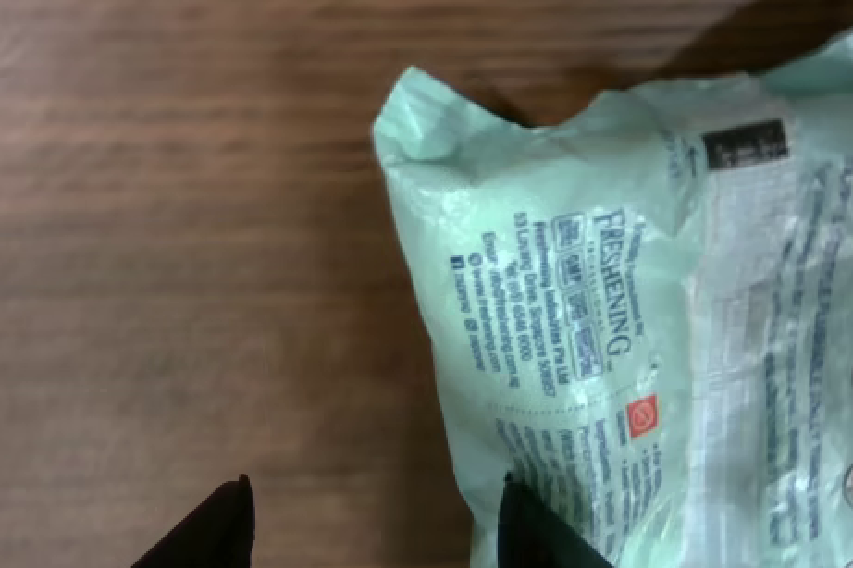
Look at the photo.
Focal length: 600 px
- Shift needed to aim at the pale pouch at (713, 311), excluding any forward motion (centimetres)?
- right by 4.9 centimetres, then up by 3.2 centimetres
- How far must you still advance to be level with the pale pouch at (713, 311) (centimetres)?
- around 0.6 centimetres
